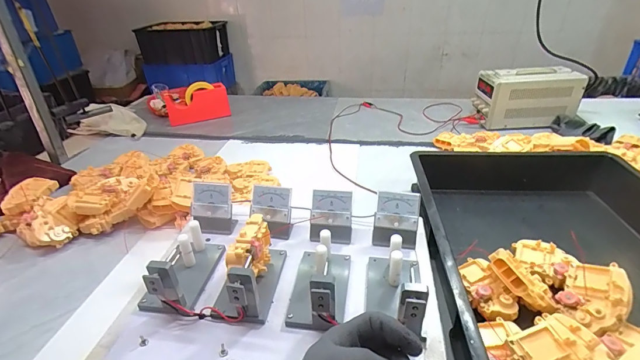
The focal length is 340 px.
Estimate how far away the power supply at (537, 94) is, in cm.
103.0
